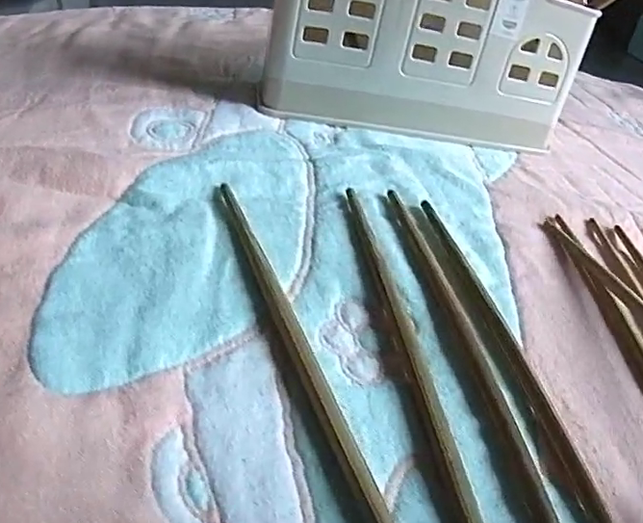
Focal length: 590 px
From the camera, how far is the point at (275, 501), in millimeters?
152 mm
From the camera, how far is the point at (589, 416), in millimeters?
196 mm
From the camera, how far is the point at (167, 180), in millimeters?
268 mm
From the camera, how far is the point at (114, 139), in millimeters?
299 mm
